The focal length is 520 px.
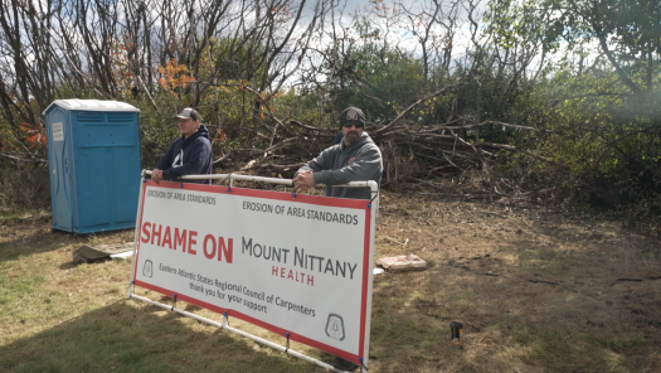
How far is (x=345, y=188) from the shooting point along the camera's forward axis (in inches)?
163

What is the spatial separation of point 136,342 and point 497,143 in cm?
1032

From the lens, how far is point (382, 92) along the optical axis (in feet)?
48.2

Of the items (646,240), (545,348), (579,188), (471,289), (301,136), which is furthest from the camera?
(301,136)

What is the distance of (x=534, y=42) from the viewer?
907 cm

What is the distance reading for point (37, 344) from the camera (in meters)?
4.37

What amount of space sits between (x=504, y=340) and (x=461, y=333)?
0.35 m

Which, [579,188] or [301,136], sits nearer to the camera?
[579,188]

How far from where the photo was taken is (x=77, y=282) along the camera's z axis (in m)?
6.16

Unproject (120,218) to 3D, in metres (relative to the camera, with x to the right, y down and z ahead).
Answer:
(-3.70, 0.56, 8.97)

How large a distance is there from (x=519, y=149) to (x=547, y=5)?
343cm

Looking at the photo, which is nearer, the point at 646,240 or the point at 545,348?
the point at 545,348

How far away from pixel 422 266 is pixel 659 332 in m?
2.60

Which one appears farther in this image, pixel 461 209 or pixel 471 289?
pixel 461 209

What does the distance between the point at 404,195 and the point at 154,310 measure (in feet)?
22.7

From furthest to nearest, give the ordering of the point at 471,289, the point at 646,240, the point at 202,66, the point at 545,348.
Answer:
the point at 202,66
the point at 646,240
the point at 471,289
the point at 545,348

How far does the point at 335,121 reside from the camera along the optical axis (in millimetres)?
12731

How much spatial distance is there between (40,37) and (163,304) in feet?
41.3

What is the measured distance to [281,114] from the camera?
13.0 metres

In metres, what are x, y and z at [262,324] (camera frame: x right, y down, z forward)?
(-0.54, 1.09, 4.07)

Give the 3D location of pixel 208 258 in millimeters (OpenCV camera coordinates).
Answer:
(-1086, 643, 4557)

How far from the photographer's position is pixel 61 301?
5.50 metres

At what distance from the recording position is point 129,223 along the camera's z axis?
9.07 m
